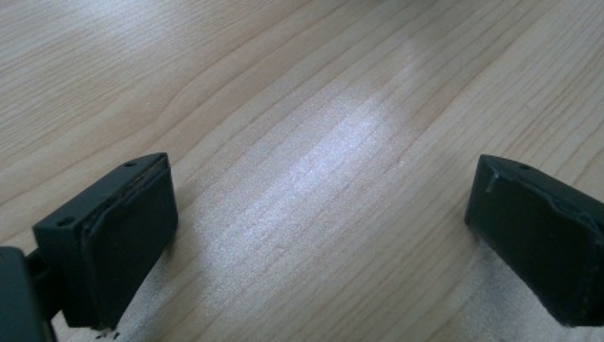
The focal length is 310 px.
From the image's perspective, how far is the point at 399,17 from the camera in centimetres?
13.3

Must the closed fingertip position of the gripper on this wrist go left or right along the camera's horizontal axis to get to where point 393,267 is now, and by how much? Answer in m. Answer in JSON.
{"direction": "right", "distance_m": 0.018}

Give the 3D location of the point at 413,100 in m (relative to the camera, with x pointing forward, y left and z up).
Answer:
(0.116, -0.042, 0.027)

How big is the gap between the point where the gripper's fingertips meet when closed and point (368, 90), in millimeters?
37

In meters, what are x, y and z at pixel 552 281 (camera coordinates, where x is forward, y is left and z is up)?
(0.062, -0.051, -0.022)

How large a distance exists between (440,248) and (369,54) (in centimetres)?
7.8

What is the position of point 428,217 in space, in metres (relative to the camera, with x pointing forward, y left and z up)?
(0.099, -0.040, -0.015)

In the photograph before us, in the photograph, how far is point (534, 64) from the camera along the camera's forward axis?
0.125 m

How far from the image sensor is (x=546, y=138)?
0.365 feet

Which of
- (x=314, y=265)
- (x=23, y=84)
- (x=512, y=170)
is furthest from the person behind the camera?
(x=23, y=84)

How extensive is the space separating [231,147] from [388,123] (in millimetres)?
57

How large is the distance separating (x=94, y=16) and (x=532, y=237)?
172 millimetres

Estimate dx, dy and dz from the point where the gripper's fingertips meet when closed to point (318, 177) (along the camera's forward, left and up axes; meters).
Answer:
(-0.008, 0.004, 0.000)

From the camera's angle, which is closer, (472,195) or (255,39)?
(472,195)

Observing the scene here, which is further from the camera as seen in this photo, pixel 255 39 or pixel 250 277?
pixel 255 39

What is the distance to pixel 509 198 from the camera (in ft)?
0.231

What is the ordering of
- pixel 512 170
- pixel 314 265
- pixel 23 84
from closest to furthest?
pixel 512 170 → pixel 314 265 → pixel 23 84

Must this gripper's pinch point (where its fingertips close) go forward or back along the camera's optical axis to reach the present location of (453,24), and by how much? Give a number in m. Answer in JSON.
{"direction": "forward", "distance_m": 0.021}

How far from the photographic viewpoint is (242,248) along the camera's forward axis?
94mm

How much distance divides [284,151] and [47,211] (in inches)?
3.06

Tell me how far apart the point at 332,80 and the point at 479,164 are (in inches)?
2.43

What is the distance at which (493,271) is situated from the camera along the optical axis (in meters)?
0.093

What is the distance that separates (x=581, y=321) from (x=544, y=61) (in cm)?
11.0

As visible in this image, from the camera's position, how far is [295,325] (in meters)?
0.086

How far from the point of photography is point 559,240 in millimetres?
60

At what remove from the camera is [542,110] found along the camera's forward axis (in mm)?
116

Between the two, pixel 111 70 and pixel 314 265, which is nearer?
pixel 314 265
